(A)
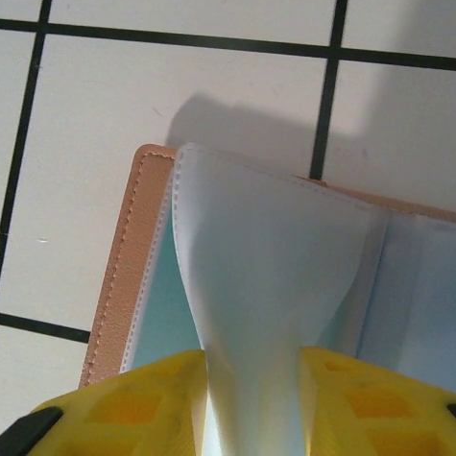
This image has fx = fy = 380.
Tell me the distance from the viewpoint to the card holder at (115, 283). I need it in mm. 118 mm
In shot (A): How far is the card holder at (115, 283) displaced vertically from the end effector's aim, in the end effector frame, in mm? up 5 mm
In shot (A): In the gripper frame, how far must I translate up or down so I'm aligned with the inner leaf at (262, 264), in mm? up 14 mm
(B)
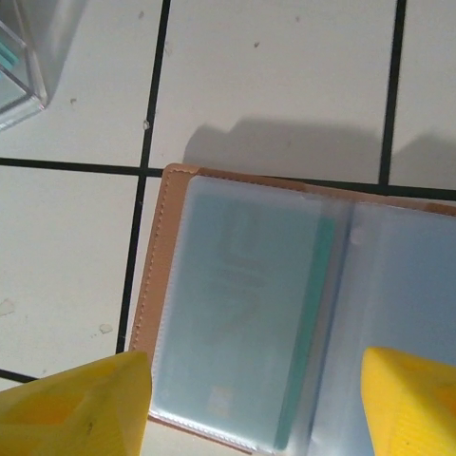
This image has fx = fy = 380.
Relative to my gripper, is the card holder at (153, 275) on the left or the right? left
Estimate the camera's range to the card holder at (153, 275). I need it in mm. 154 mm
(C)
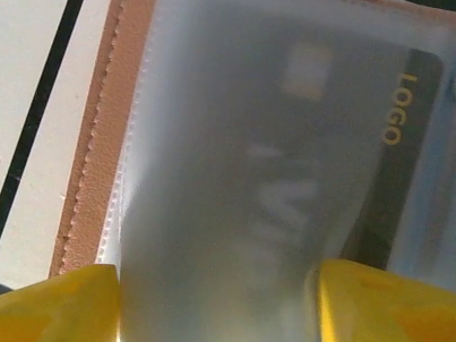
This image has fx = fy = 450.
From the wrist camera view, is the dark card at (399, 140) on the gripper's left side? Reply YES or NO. NO
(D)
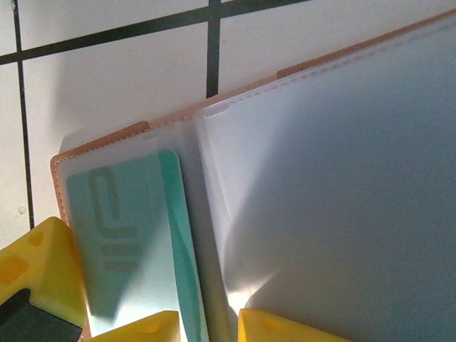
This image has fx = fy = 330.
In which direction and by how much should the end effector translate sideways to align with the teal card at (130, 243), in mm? left 26 mm
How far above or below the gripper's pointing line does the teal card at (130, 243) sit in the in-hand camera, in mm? up 12 mm
